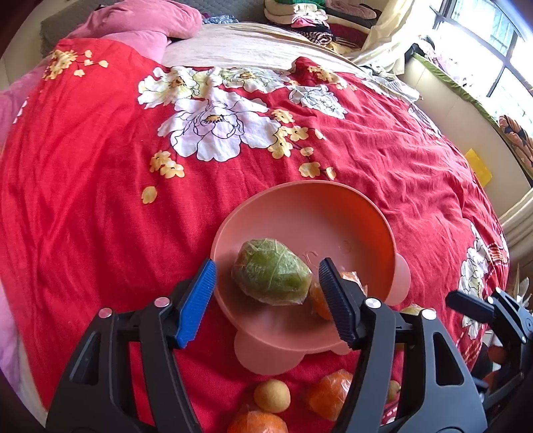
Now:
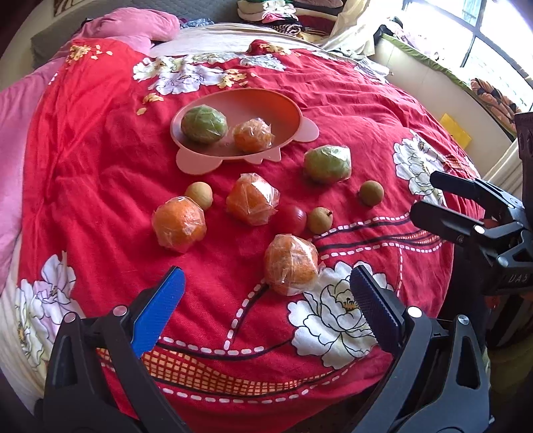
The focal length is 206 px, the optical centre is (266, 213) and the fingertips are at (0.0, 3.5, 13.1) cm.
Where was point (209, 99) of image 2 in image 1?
[266, 199]
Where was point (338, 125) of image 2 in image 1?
[421, 247]
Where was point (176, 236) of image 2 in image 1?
out of view
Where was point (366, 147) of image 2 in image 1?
[442, 282]
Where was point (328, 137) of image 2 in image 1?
[414, 276]
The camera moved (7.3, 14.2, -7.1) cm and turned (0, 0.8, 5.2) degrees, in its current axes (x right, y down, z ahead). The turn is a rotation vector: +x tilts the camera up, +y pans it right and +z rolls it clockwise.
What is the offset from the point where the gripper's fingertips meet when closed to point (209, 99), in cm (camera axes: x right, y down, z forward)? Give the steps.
Match in image 1: (266, 199)
Lens distortion: too large to triangulate
Depth ≈ 23.8 cm
Right of the camera ≈ -7.6 cm
Down from the camera ≈ -15.2 cm
Offset = (right, down, depth) − fingertips = (-7.6, -15.2, 23.8) − (0.0, 3.5, 13.1) = (-7.6, -18.7, 10.7) cm
Between the fingers? no
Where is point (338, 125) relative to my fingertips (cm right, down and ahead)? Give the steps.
Match in image 1: (421, 247)
Lens distortion: too large to triangulate
Depth ≈ 24.8 cm
Right of the camera ≈ 9.8 cm
Down from the camera ≈ -11.9 cm
Offset = (right, down, depth) − fingertips = (9.8, -11.9, 24.8) − (0.0, 3.5, 13.1) = (9.8, -15.4, 11.7) cm
Between the fingers? no
